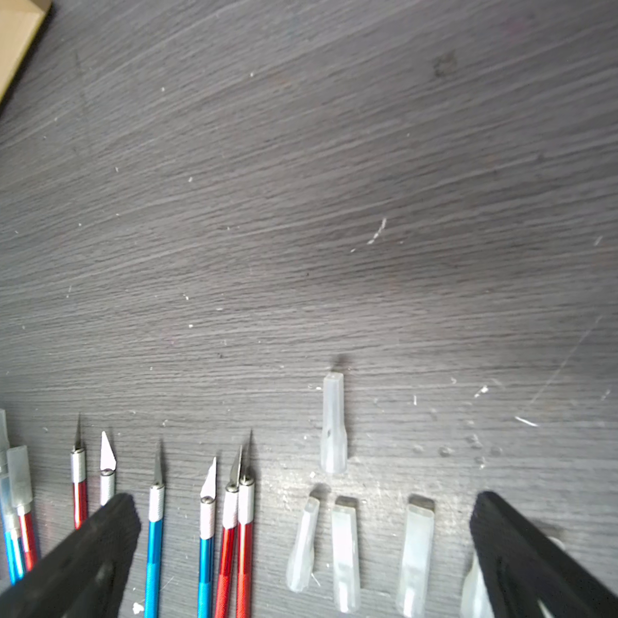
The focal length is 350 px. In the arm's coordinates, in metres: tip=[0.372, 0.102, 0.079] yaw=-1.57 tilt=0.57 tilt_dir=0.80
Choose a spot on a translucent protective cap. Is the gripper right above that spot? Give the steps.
Translucent protective cap: at (333, 410)
Spot straight below the gripper: (377, 421)
Error right in the image ~ -0.017 m
Error up in the image ~ 0.005 m
Image right, in the arm's axes = (cos(yaw), sin(yaw)) = (cos(-1.57), sin(-1.57)) = (0.001, -1.000)
Image up, in the arm's axes = (-sin(yaw), cos(yaw)) = (1.000, 0.001)
Move = error right * image right + error up * image up = -0.017 * (0.001, -1.000) + 0.005 * (1.000, 0.001) = (0.005, 0.017) m
Target = tip + move = (0.372, 0.102) + (0.005, 0.017) = (0.377, 0.119) m
Length of the move = sqrt(0.005**2 + 0.017**2) = 0.018 m
Lined up (within 0.02 m)? 0.018 < 0.02, so yes
